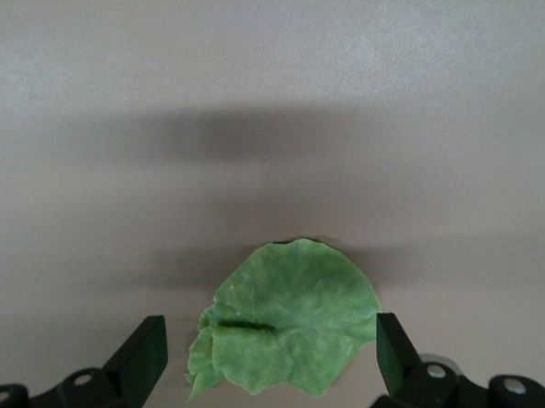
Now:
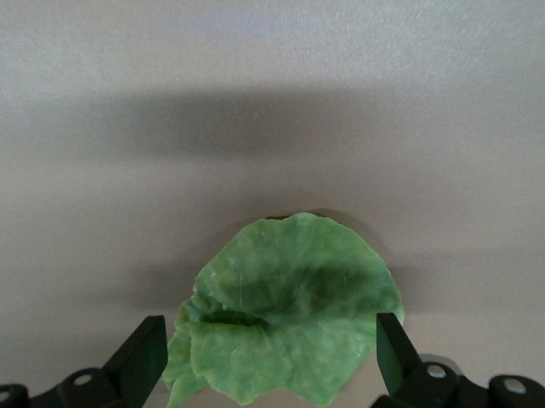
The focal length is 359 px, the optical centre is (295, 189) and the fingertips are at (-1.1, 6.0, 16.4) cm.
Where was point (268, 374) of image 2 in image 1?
[273, 369]
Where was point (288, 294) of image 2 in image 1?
[290, 304]
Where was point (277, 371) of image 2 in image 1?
[281, 367]
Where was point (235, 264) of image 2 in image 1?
[248, 279]
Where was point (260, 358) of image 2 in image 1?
[267, 356]
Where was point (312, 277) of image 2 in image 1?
[310, 290]
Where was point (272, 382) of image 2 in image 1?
[276, 377]
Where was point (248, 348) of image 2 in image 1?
[258, 347]
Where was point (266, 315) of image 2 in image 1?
[273, 320]
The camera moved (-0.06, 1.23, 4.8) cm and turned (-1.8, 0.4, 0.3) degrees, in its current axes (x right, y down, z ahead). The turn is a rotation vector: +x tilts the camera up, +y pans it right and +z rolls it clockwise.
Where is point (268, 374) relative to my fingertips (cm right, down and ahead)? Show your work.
Match in image 1: (273, 369)
Lens distortion: small
Corrected for the turn = (273, 369) rotated by (1.8, -0.4, -0.3) degrees = (272, 355)
Shift in y = 355 - 374 = -19 px
Pixels from centre = 355 - 189 = 166 px
Depth = (focal length * move down - pixels from centre * move ahead) / shift = (359 * 1.23 - 166 * 4.8) / (-19) = (441.57 - 796.8) / (-19) = -355.23 / (-19) = 18.7 cm
Right of the camera = (x - centre x) * depth / focal length = (268 - 295) * 18.7 / 359 = -1.4 cm
Down from the camera = (y - centre y) * depth / focal length = (374 - 189) * 18.7 / 359 = 9.6 cm
Offset = (right, down, depth) - fingertips = (-1.4, 9.6, 18.7) - (-1.1, 6.0, 16.4) = (-0.3, 3.6, 2.3) cm
If I closed now, would that point be between the fingertips? no
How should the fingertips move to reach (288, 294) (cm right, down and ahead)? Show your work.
Match in image 1: (290, 304)
Lens distortion: small
Corrected for the turn = (290, 304) rotated by (1.8, -0.4, -0.3) degrees = (288, 292)
Shift in y = 292 - 294 = -2 px, too small to triangulate
Depth by eye ≈ 18.3 cm
Right of the camera = (x - centre x) * depth / focal length = (288 - 295) * 18.3 / 359 = -0.4 cm
Down from the camera = (y - centre y) * depth / focal length = (294 - 189) * 18.3 / 359 = 5.4 cm
Offset = (right, down, depth) - fingertips = (-0.4, 5.4, 18.3) - (-1.1, 6.0, 16.4) = (0.7, -0.6, 1.9) cm
If I closed now, would that point be between the fingertips? no
